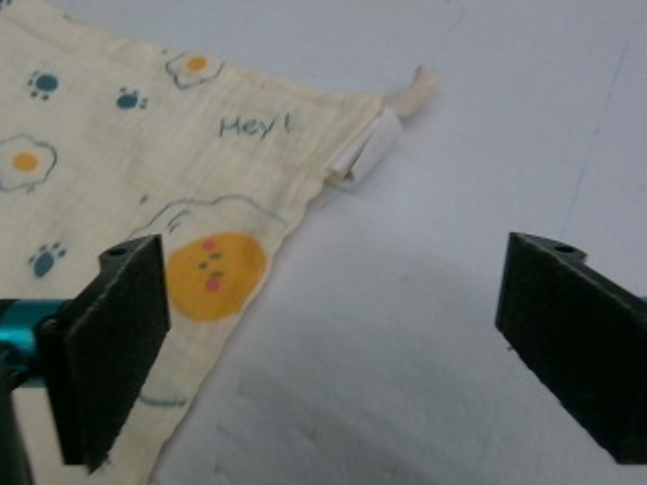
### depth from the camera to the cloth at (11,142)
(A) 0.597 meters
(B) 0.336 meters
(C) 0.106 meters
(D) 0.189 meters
D

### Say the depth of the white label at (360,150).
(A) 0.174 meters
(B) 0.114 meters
A

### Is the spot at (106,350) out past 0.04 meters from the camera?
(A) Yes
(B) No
A

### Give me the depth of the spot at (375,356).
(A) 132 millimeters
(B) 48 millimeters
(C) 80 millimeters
A

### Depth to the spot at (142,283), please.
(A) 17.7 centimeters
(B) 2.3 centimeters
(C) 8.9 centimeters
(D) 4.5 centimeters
C

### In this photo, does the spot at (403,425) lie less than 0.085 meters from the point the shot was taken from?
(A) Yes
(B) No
B

